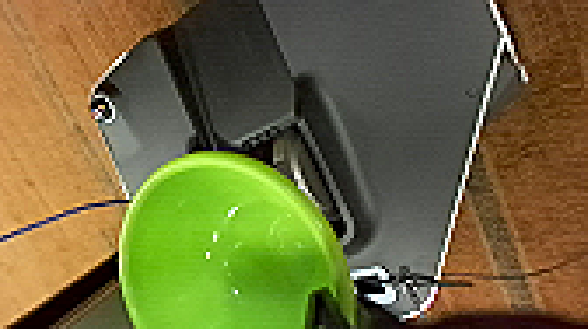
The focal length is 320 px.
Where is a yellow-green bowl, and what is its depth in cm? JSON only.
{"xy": [218, 253], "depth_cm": 16.2}
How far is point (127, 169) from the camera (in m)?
0.613
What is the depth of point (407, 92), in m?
0.368
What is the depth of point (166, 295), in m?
0.154
